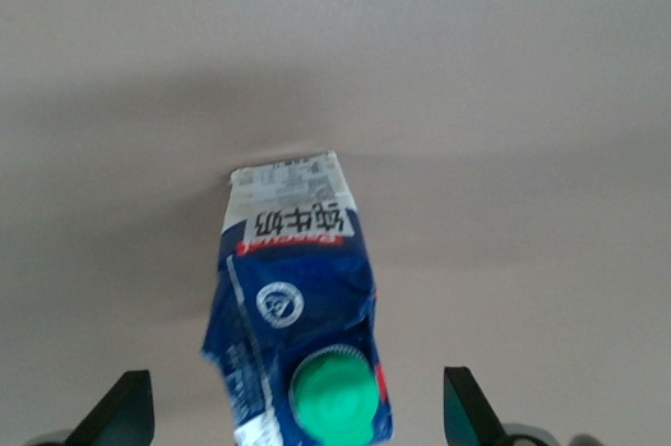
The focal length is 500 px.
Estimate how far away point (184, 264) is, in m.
0.370
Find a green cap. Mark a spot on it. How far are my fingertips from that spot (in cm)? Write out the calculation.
Where the fingertips would meet: pixel (298, 376), depth ≈ 16.4 cm
Green cap: pixel (334, 389), depth ≈ 17.9 cm
Ahead = object depth − fingertip depth = 17.9 − 16.4 = 1.5 cm
Right of the fingertips ≈ 1.2 cm
Down from the fingertips ≈ 1.0 cm
Straight-line distance = √(ahead² + right² + down²) = √(1.5² + 1.2² + 1.0²) = 2.2 cm
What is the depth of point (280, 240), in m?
0.218
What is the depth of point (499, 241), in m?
0.394
